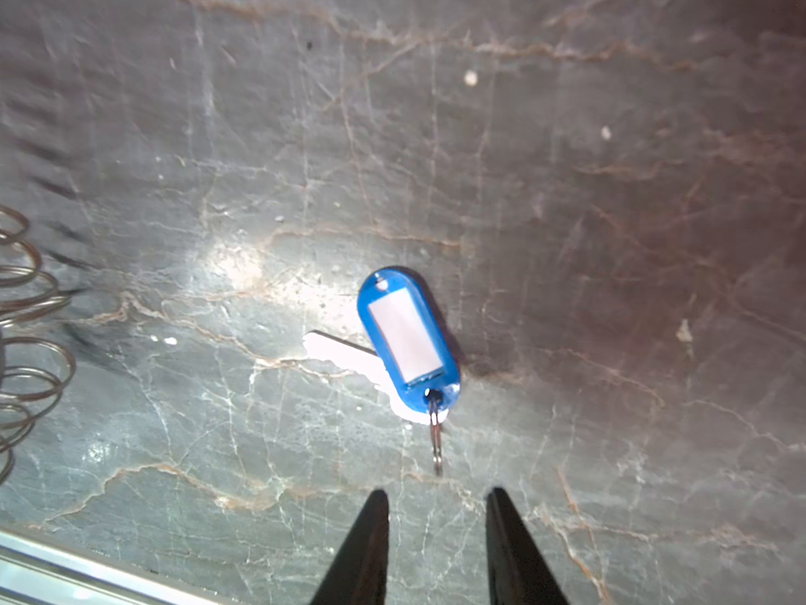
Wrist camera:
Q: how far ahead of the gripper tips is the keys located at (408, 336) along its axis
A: 0.040 meters
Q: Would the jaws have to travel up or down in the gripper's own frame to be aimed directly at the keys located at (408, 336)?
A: up
